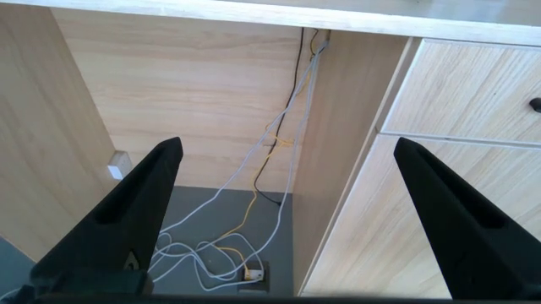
The camera is separated from the point at x=51, y=52 by 30.9 inches.
The depth of the point at x=15, y=143 is 27.9 inches.
In camera coordinates, the point at x=327, y=282 has a depth of 29.7 inches.
Measured from the camera, the closer of the point at x=341, y=90 and the point at x=314, y=230 is the point at x=341, y=90.
